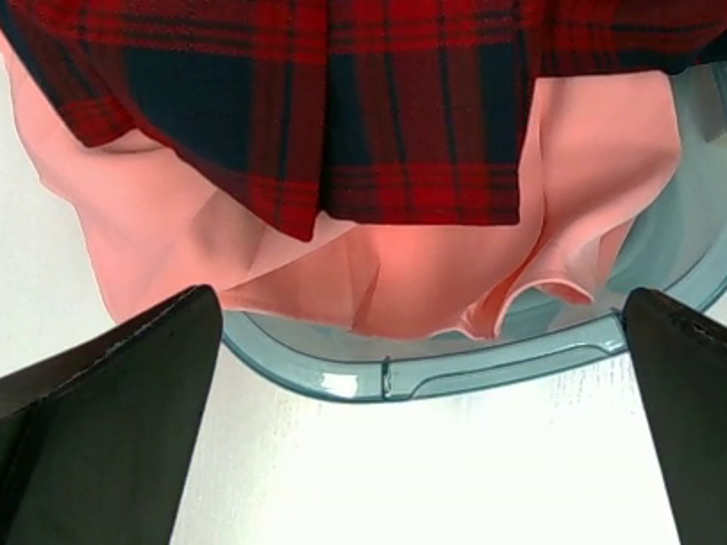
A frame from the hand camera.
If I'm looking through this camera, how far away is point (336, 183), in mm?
270 mm, roughly.

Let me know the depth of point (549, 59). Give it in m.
It's roughly 0.298 m from the lens.

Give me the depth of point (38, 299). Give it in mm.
The depth is 413 mm.

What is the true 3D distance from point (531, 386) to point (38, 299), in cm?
Approximately 27.8 cm.

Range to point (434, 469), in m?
The camera is 0.364 m from point (434, 469).

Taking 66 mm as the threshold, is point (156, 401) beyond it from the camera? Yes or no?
yes

